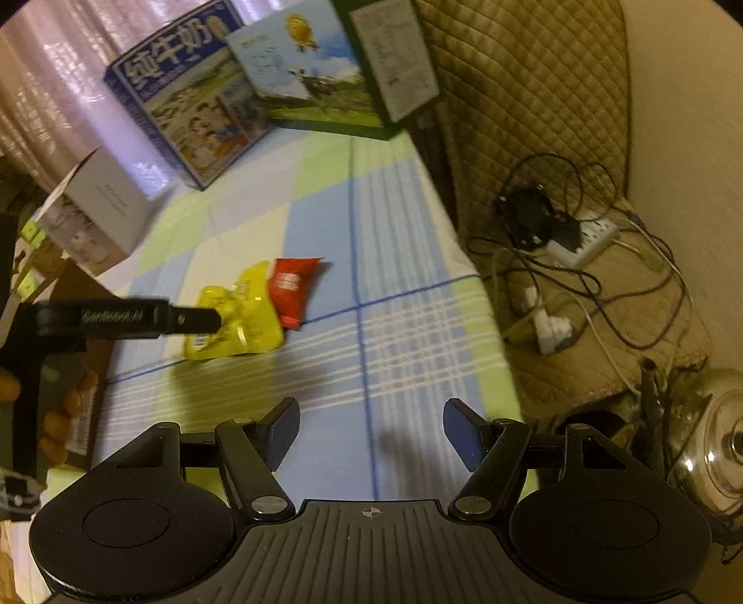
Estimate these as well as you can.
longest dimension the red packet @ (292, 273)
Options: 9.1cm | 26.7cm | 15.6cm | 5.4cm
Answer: 5.4cm
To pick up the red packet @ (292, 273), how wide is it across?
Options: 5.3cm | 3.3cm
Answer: 3.3cm
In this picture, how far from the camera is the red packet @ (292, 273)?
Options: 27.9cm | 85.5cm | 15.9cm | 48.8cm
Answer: 27.9cm
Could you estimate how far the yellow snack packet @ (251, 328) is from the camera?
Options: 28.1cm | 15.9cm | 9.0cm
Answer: 28.1cm
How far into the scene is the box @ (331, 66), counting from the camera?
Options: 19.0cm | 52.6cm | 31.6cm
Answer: 31.6cm
